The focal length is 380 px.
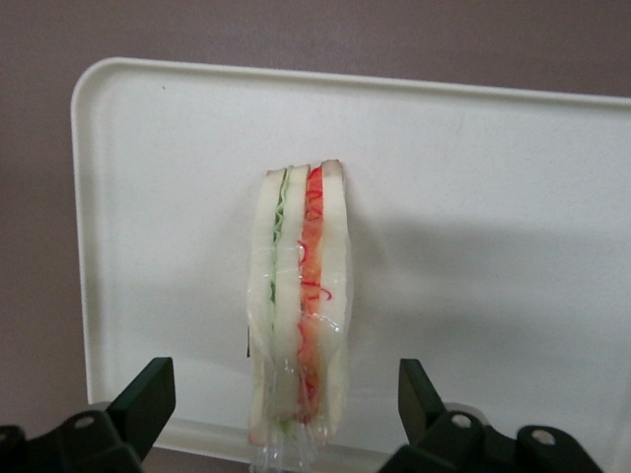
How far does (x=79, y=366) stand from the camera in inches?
11.33

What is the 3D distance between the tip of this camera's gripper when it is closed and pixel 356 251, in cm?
9.7

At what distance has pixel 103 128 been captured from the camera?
24.2 cm

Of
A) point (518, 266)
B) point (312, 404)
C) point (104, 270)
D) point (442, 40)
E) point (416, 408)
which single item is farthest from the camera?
point (104, 270)

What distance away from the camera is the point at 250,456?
0.915 feet

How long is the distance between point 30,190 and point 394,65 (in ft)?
0.830

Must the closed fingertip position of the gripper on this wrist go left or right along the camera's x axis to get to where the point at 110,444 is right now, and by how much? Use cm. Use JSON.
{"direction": "left", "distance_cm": 3.8}

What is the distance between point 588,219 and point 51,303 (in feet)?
1.184

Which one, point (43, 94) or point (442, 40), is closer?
point (442, 40)

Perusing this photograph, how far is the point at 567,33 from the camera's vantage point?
0.201m

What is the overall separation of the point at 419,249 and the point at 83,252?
22.0 cm

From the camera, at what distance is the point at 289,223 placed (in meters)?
0.193

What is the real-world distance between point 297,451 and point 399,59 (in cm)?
20.8

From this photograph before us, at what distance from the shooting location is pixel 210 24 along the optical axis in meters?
0.221

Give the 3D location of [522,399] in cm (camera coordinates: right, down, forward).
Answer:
(13.4, 10.4, 24.9)

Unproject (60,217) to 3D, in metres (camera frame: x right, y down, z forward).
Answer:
(-0.177, -0.017, 0.262)

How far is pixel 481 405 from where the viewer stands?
25.3 cm

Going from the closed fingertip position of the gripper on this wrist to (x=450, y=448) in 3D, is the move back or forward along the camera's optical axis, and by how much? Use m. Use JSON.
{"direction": "back", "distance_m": 0.070}

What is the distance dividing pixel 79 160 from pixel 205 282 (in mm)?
111

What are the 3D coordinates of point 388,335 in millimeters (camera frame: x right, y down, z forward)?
(46, 62, 250)

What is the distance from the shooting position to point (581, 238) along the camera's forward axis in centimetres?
22.2

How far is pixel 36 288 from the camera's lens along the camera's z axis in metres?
0.277

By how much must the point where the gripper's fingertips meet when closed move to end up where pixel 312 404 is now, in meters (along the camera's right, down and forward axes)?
(0.009, 0.020, 0.006)

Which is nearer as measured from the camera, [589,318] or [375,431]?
[589,318]

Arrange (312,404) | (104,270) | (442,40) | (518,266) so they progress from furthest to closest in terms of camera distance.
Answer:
1. (104,270)
2. (518,266)
3. (442,40)
4. (312,404)

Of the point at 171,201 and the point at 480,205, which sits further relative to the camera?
the point at 171,201

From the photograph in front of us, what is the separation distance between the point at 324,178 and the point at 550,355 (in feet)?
0.593
